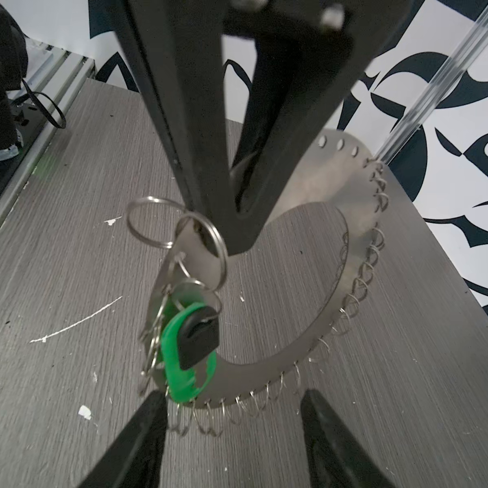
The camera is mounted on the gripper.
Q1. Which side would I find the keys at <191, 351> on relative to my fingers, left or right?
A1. left

